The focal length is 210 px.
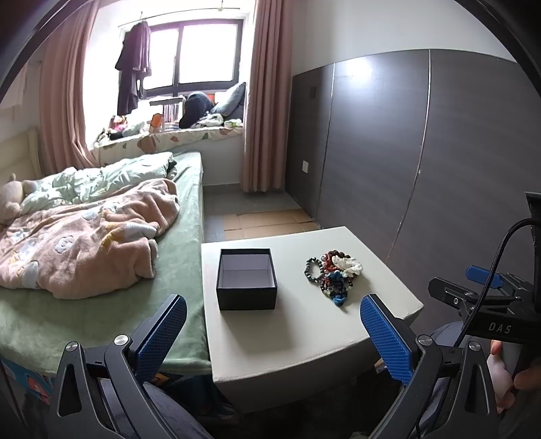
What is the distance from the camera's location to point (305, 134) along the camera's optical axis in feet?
4.936

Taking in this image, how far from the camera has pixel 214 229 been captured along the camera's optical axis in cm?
141.6

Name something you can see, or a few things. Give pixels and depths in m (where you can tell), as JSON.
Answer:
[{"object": "pale square table", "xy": [298, 334], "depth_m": 0.319}, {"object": "dark panelled wall", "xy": [423, 152], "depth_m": 0.600}, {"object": "pink blanket", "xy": [85, 243]}, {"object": "white scrunchie", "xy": [348, 265], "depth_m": 0.440}]

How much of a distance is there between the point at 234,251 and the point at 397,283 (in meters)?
0.380

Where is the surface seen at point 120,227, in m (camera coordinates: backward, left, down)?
(-0.386, 0.347, -0.018)

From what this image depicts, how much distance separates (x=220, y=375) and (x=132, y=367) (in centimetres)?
24.6

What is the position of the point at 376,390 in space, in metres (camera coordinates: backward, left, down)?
(-0.526, -0.380, 0.564)

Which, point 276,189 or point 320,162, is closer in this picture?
point 320,162

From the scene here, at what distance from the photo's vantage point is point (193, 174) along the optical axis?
1.081 m

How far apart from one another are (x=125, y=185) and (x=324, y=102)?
1.288 m

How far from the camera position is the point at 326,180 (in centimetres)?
133.4

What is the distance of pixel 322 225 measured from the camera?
57.37 inches

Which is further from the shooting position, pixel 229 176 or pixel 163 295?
pixel 229 176

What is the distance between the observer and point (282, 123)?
1.650 meters

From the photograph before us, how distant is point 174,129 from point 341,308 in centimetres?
200.5

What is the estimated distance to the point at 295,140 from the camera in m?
1.706

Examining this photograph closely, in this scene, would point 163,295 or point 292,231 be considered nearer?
point 163,295

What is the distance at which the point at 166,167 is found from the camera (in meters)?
0.915
